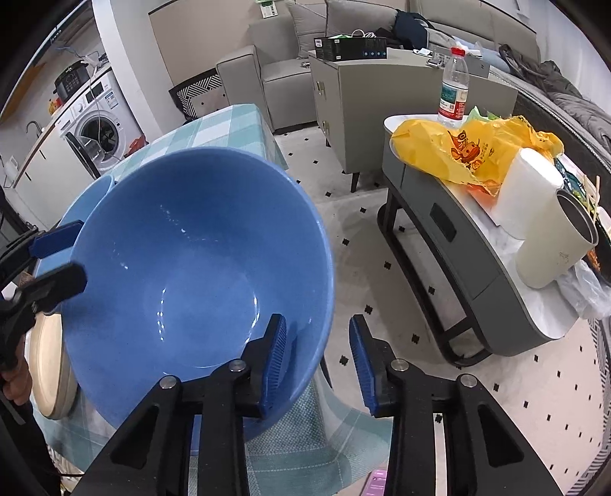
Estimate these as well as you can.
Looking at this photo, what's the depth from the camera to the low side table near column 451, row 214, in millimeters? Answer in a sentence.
In camera coordinates, the low side table near column 451, row 214 has a depth of 360 millimeters.
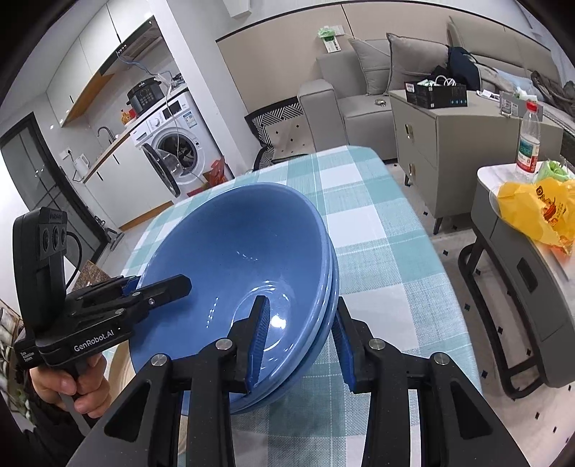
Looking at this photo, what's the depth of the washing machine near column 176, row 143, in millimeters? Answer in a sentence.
In camera coordinates, the washing machine near column 176, row 143 has a depth of 1273 millimeters.
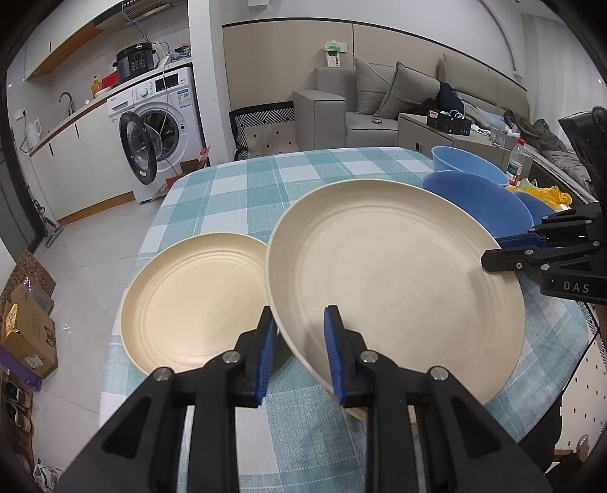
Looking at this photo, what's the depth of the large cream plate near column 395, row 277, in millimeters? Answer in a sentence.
In camera coordinates, the large cream plate near column 395, row 277 has a depth of 163 millimeters.
